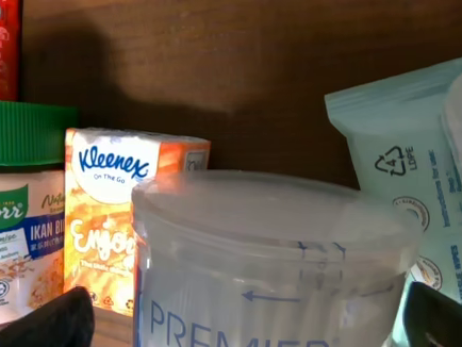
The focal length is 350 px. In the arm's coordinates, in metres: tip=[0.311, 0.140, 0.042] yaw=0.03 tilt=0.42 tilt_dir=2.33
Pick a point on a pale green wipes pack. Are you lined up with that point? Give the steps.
Pale green wipes pack: at (384, 112)
Going straight down, the gripper lands at: (242, 316)
Offset right in the picture ≈ 0.037 m
Offset up in the picture ≈ 0.058 m
Picture right, in the arm's axes = (cos(yaw), sin(yaw)) = (cos(0.03), sin(0.03)) = (1.000, 0.030)
Picture up, in the arm's axes = (-sin(yaw), cos(yaw)) = (-0.030, 1.000)
Move = offset right * picture right + offset up * picture up = 0.037 * (1.000, 0.030) + 0.058 * (-0.030, 1.000) = (0.035, 0.059) m
Goal = tip + move = (0.311, 0.140) + (0.035, 0.059) = (0.346, 0.199) m
Length of the move = sqrt(0.035^2 + 0.059^2) = 0.069 m
Lined up (within 0.02 m)? 0.069 >= 0.02, so no
